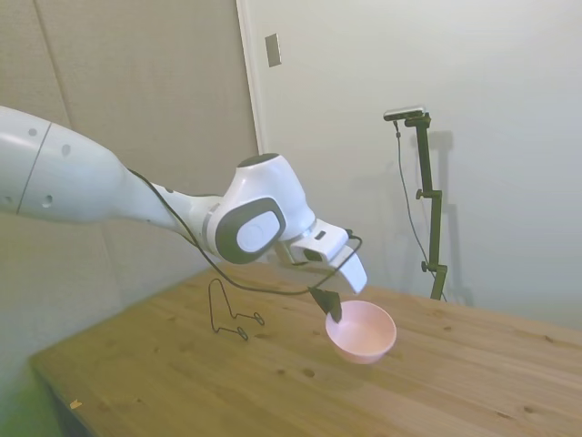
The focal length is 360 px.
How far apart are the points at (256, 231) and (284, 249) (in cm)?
8.6
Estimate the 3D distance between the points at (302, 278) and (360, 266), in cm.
12.1
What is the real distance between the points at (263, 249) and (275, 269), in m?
0.181
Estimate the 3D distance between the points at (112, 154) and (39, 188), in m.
0.089
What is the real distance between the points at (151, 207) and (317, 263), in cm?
26.8
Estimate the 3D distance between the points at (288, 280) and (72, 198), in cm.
40.0
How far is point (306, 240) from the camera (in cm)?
56.1
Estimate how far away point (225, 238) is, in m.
0.487
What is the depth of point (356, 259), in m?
0.560
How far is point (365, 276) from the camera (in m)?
0.569
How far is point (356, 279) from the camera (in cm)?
55.6
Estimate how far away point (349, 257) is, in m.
0.555
